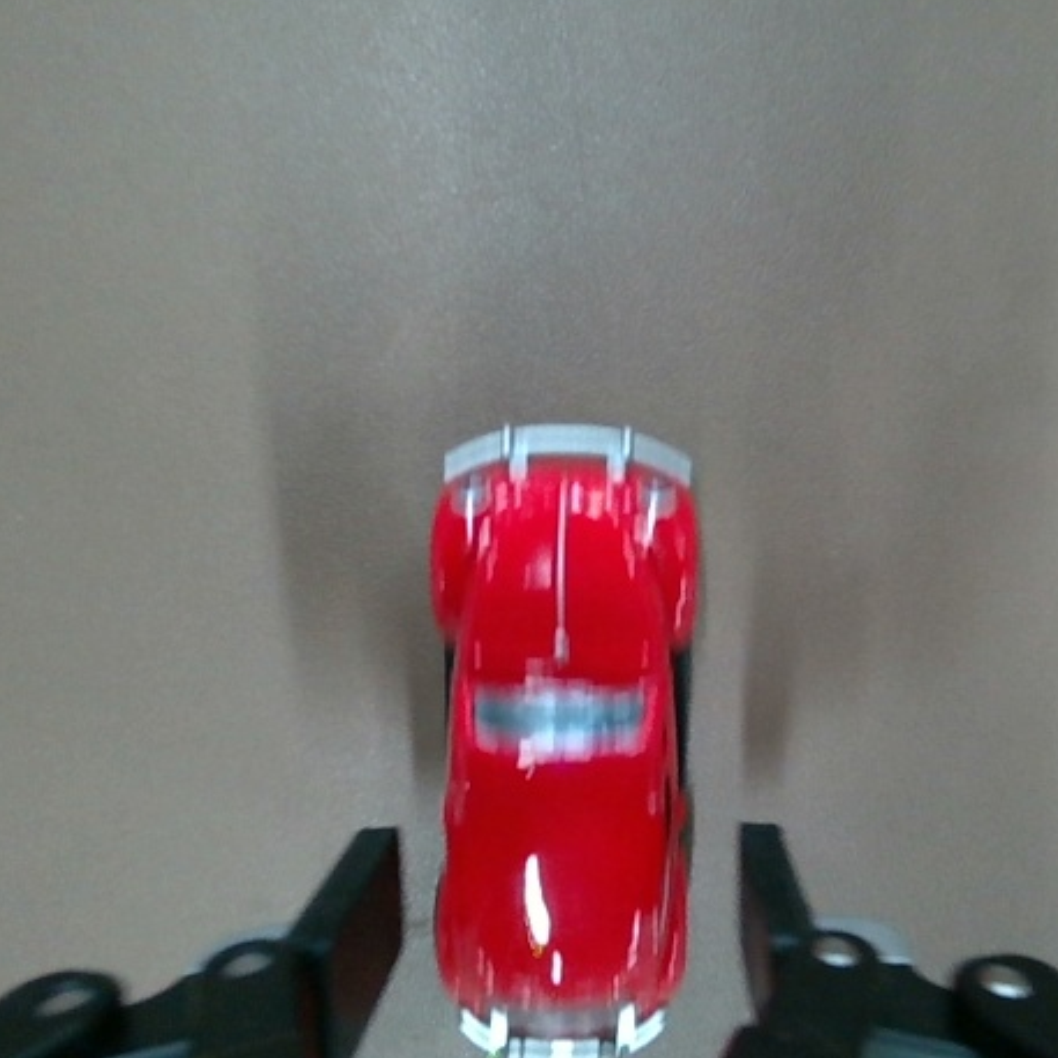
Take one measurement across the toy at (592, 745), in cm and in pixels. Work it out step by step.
Real span ≈ 3.6 cm
Edge pixels: (450, 745), (684, 745)
Span in pixels = 684 − 450 = 234 px
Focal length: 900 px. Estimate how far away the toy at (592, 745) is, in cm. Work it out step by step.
Depth = focal length × real span / span in pixels = 900 × 3.6 / 234 = 13.8 cm
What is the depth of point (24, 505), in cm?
16.4
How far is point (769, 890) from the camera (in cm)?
13.3
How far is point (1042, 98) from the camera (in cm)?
16.0
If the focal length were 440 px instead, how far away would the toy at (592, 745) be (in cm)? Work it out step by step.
Depth = focal length × real span / span in pixels = 440 × 3.6 / 234 = 6.8 cm
